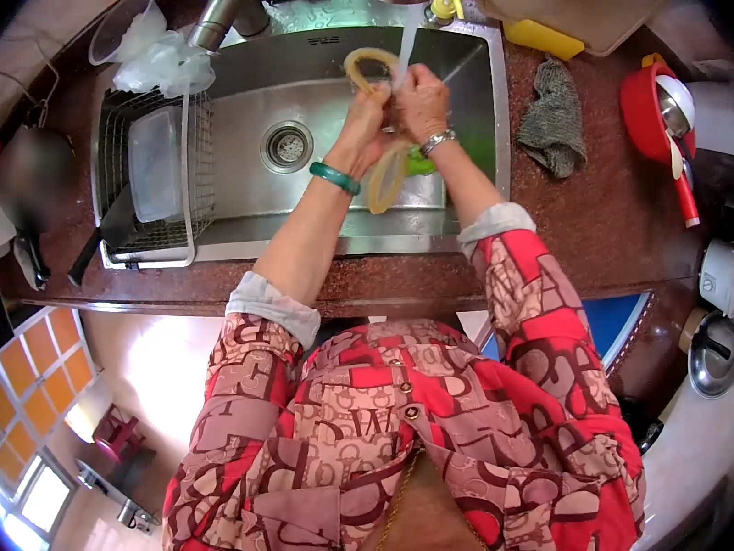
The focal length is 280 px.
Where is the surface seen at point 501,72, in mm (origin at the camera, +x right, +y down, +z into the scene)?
(195, -290, 293)

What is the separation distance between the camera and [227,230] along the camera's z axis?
65.5 centimetres

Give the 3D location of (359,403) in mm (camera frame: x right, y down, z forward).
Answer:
(-6, 103, 212)

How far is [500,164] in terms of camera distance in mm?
343

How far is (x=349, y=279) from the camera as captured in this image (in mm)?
393

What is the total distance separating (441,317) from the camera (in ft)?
1.78

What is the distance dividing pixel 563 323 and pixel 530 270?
5.9 centimetres

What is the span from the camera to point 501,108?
314 mm

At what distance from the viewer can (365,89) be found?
0.30 m

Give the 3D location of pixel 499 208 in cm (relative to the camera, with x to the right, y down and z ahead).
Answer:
(12.8, -6.4, 24.8)

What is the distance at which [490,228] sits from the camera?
0.25m

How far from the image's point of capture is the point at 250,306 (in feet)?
0.76

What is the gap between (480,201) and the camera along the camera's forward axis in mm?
288

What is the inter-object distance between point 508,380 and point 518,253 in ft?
0.38

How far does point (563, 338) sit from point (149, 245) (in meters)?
0.58

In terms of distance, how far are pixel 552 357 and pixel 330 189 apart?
0.26 metres

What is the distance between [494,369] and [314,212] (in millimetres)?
223

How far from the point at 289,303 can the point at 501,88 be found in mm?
393
